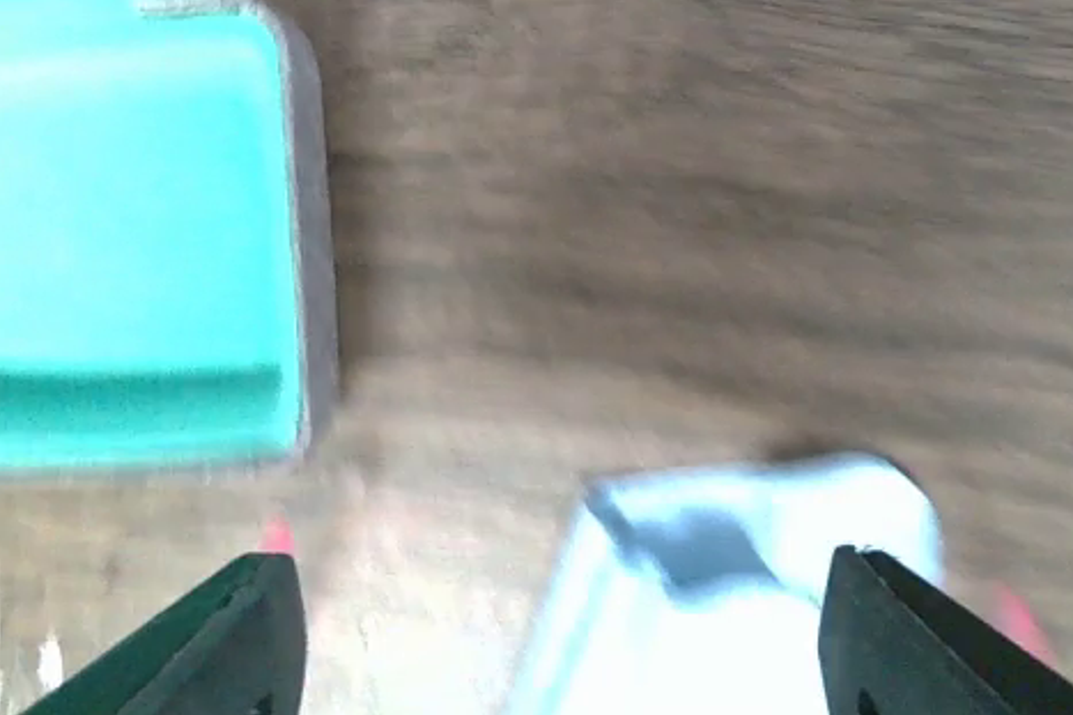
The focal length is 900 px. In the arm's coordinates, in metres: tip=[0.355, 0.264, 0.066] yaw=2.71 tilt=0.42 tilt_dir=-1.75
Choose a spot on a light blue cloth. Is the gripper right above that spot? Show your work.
Light blue cloth: at (667, 709)
Where the gripper would land: (592, 499)
Error right in the picture: about 0.011 m
Error up in the picture: about -0.029 m
Picture right, in the arm's axes = (cos(yaw), sin(yaw)) = (cos(2.71), sin(2.71)) = (-0.908, 0.418)
Picture up, in the arm's axes = (-sin(yaw), cos(yaw)) = (-0.418, -0.908)
Move = error right * picture right + error up * picture up = 0.011 * (-0.908, 0.418) + (-0.029) * (-0.418, -0.908) = (0.002, 0.031) m
Target = tip + move = (0.355, 0.264) + (0.002, 0.031) = (0.357, 0.295) m
Length of the move = sqrt(0.002^2 + 0.031^2) = 0.031 m
Lined up (within 0.02 m)? 0.031 >= 0.02, so no
